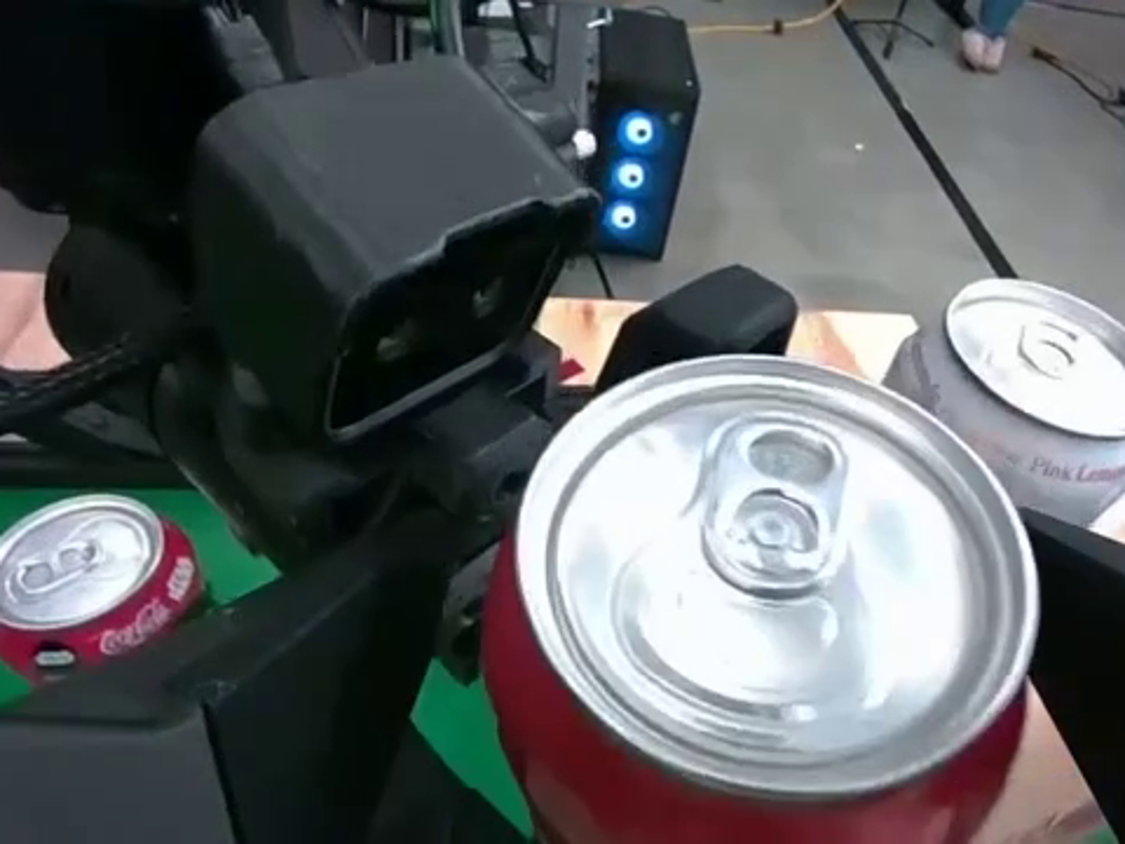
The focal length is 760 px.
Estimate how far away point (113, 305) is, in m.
0.157
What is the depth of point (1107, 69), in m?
3.570
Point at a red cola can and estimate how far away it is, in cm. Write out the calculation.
Pixel: (765, 599)
Opposite edges: (488, 600), (1037, 600)
Size in the image = 1037 - 488 = 549 px
Real size: about 6.1 cm
Distance = focal length * real size / size in the image = 760 * 6.1 / 549 = 8.4 cm
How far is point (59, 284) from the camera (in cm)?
16.4
